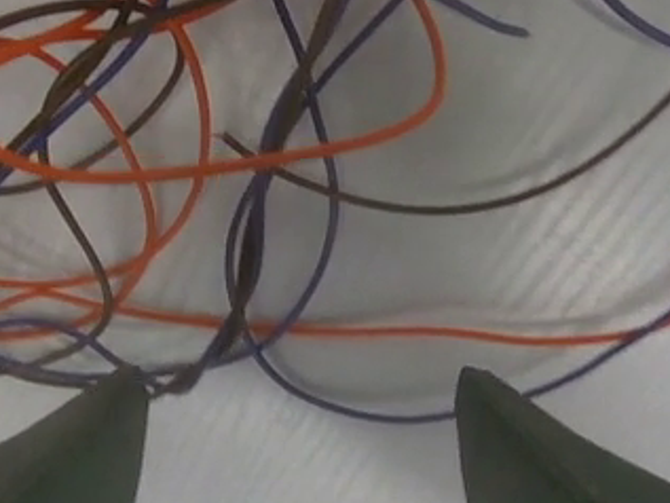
In this image, which is closer: the spot at pixel (470, 163) or the spot at pixel (51, 461)? Tell me briefly. -> The spot at pixel (51, 461) is in front.
How much distance separates the camera from the spot at pixel (294, 442)? Report lengths in centimeters. Tell me briefly. -> 18.8 centimeters, roughly.
Is the spot at pixel (421, 142) nearer than 40 centimeters to the camera or not? Yes or no? -> Yes
Looking at this photo, what's the depth of the spot at pixel (197, 404)? Report lengths in centimeters. Tell me briefly. -> Approximately 18.7 centimeters.
For the log: distance between the spot at pixel (51, 461) and the spot at pixel (470, 163)? Report lengths in centimeters. Tell me briefly. -> The distance is about 10.8 centimeters.
If I'm looking through this camera, how far away is the spot at pixel (658, 419)? Report lengths in centimeters. Tell me briefly. -> 18.3 centimeters, roughly.
